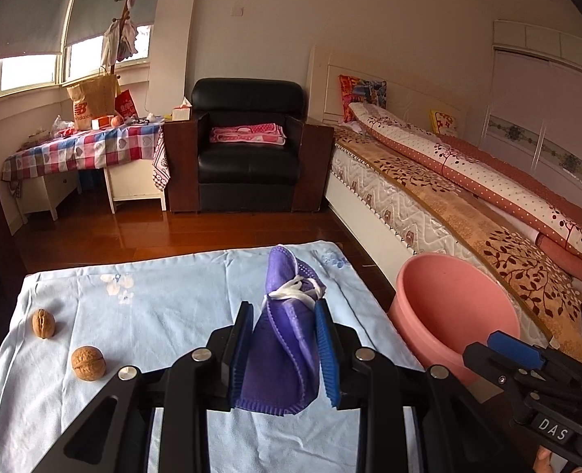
The camera sees point 138,139 at a depth of 1.08 m.
In this image, the depth of point 336,177 is roughly 1.37 m.
The estimated depth of point 290,153 from the camera is 1.37 m.
Relative to the camera, point 251,68 sits at a depth of 1.57 m.
Relative to the camera, point 197,108 sits at a depth of 1.48 m.
